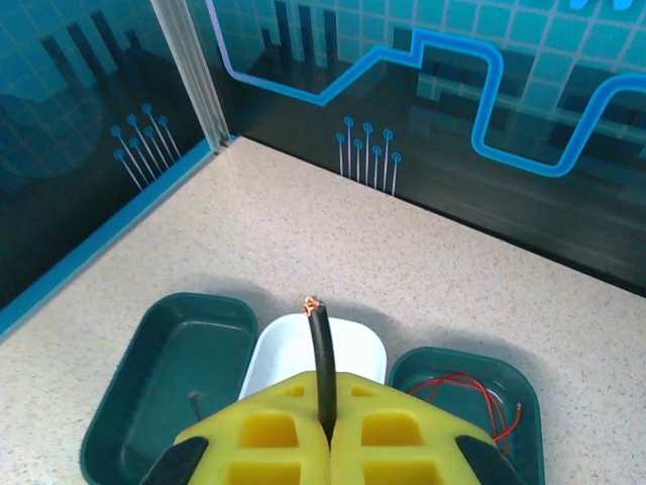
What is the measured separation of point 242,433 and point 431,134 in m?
0.579

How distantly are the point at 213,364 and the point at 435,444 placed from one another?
53.7 centimetres

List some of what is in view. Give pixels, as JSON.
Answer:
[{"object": "black cable", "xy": [321, 349]}]

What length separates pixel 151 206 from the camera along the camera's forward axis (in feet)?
2.528

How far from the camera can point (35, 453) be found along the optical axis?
0.503 m

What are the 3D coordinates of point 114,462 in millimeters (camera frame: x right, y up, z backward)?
(-254, -261, -474)

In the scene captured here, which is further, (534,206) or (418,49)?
(534,206)

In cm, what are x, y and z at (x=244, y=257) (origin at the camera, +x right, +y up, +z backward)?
(-13.4, -1.8, -66.5)

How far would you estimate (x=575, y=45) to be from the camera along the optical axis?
40.6 cm

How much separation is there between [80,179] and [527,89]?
69.9 centimetres

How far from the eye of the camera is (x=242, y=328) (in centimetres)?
57.4

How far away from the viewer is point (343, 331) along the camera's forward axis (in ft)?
1.705

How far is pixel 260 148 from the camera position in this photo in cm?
83.2

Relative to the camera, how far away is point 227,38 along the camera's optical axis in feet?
2.236

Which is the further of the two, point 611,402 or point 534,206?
point 534,206

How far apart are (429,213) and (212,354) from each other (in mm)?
420

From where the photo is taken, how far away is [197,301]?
1.830 feet

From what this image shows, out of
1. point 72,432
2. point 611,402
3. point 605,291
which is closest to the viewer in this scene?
point 611,402
